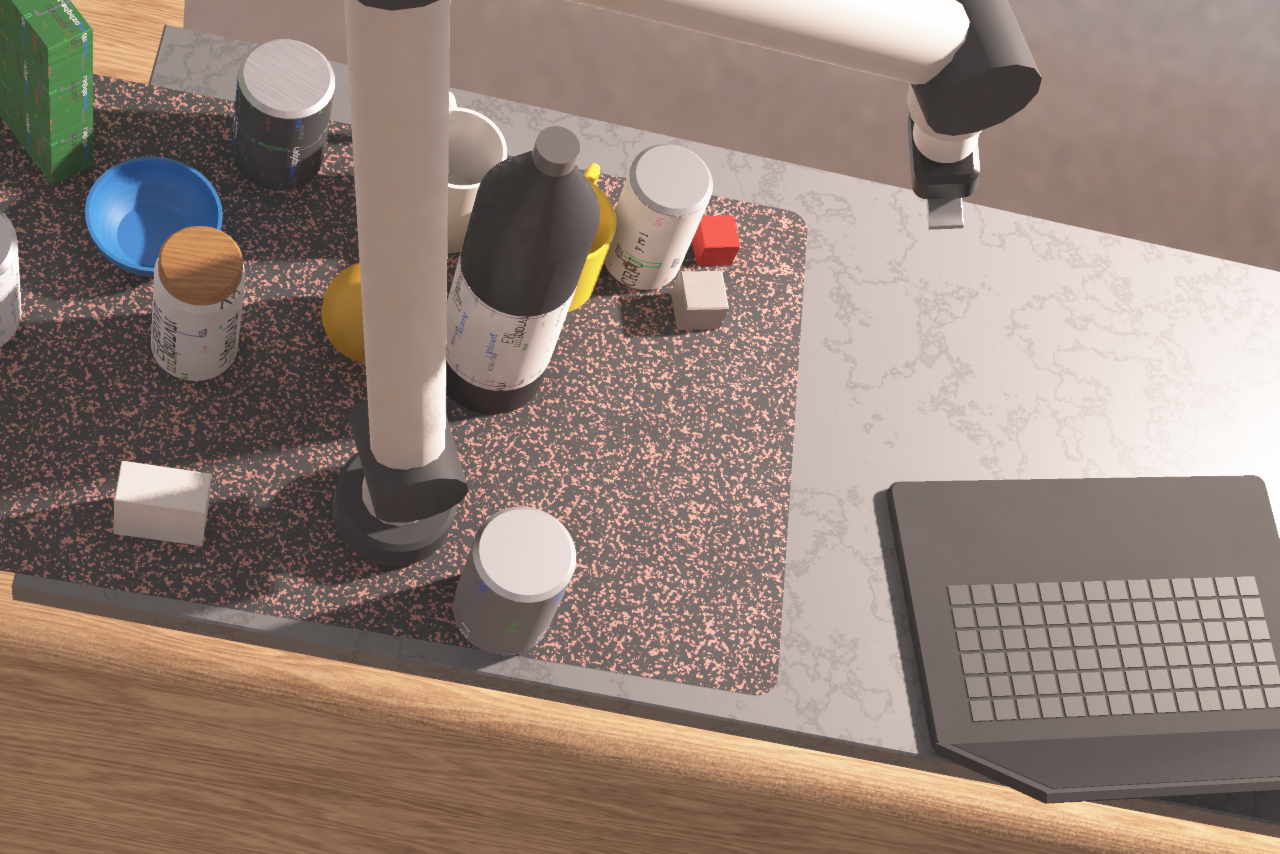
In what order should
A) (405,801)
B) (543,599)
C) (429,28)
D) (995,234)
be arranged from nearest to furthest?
(429,28), (543,599), (995,234), (405,801)

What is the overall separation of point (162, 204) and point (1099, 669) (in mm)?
818

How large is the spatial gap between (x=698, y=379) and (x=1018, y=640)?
1.067ft

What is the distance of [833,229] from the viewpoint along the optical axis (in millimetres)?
1928

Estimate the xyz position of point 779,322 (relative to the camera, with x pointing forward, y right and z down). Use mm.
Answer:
(1874, 114, -86)

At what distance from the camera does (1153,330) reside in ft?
6.40

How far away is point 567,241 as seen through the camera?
157.6 centimetres

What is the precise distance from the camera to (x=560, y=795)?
256.5 centimetres

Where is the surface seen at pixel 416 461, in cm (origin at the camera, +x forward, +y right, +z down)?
(158.7, -15.5, 2.4)

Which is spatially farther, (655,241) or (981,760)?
(655,241)

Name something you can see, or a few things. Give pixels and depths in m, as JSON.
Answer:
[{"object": "bottle", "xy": [518, 274], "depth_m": 1.595}, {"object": "can", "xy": [282, 114], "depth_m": 1.736}]

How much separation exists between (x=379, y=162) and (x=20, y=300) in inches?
22.79

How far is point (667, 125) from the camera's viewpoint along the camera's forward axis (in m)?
2.18

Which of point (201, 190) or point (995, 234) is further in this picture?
point (995, 234)

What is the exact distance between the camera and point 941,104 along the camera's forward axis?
4.240 feet

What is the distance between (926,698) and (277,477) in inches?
20.40

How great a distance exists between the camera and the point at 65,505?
1.67 meters

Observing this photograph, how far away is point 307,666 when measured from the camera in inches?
101.25
